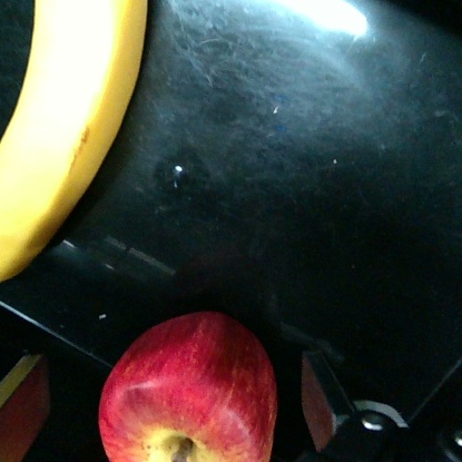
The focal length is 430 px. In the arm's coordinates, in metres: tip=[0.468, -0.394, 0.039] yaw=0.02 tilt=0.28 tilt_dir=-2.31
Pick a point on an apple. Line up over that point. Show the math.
Apple: at (188, 386)
Where the gripper would land: (177, 362)
Error right in the image ≈ 0.007 m
Error up in the image ≈ 0.002 m
Image right, in the arm's axes = (cos(yaw), sin(yaw)) = (cos(0.02), sin(0.02)) = (1.000, 0.020)
Image up, in the arm's axes = (-sin(yaw), cos(yaw)) = (-0.020, 1.000)
Move = error right * image right + error up * image up = 0.007 * (1.000, 0.020) + 0.002 * (-0.020, 1.000) = (0.007, 0.002) m
New position = tip + move = (0.468, -0.394) + (0.007, 0.002) = (0.475, -0.392) m
Distance to move = sqrt(0.007^2 + 0.002^2) = 0.007 m
Already lined up (within 0.02 m)? 0.007 < 0.02, so yes
